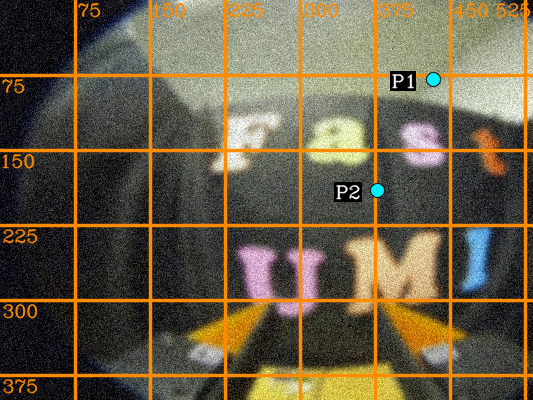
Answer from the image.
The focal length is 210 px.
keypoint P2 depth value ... 59.9 cm
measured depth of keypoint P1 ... 103.0 cm
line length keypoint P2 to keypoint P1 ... 152.1 cm
